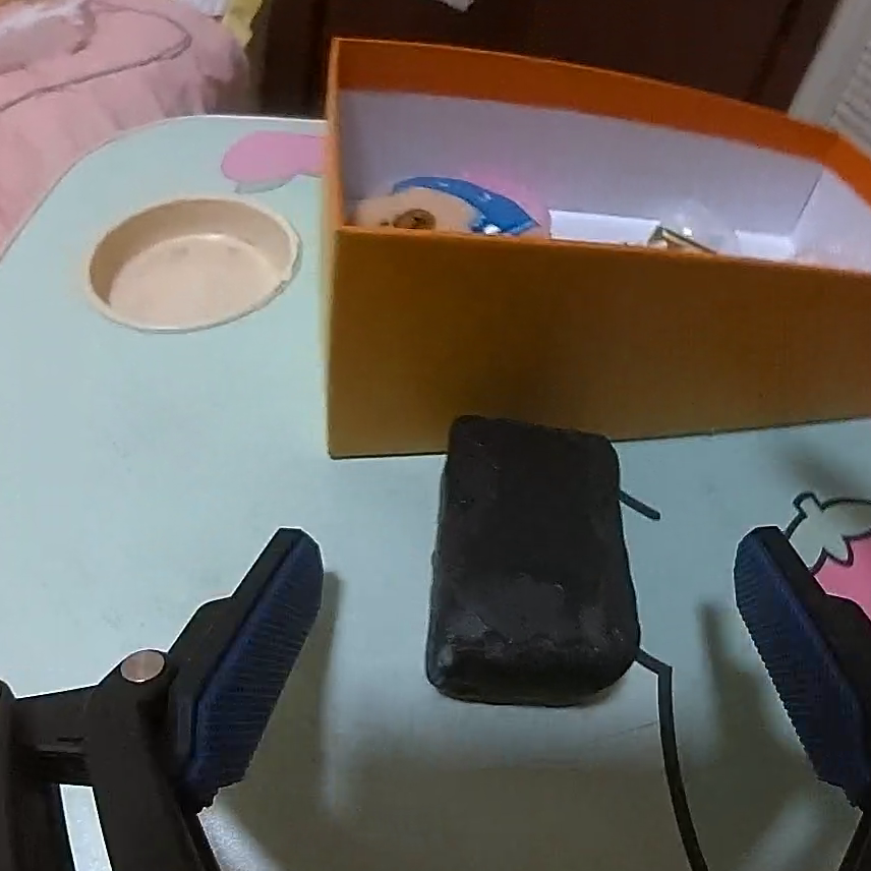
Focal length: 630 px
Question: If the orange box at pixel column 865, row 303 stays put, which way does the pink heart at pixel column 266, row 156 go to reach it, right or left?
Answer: right

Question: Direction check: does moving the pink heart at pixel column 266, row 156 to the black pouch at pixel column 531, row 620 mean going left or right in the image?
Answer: right

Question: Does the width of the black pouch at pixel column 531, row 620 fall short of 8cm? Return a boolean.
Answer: true

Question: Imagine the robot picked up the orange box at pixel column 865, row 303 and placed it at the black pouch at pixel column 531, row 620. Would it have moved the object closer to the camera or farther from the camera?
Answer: closer

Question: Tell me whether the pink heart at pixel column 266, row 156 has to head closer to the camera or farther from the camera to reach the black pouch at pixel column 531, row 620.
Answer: closer

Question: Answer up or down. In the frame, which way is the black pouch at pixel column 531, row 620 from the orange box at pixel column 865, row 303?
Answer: down

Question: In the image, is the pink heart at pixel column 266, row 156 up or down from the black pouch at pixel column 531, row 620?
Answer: up

